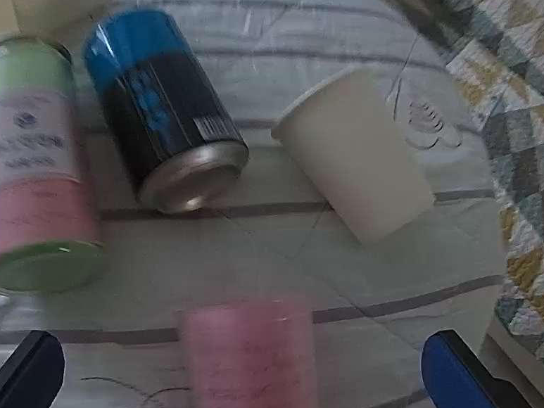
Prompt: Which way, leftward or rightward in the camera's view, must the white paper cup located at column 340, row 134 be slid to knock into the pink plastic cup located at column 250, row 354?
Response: Leftward.

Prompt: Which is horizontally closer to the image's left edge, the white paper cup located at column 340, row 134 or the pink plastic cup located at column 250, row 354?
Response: The pink plastic cup.

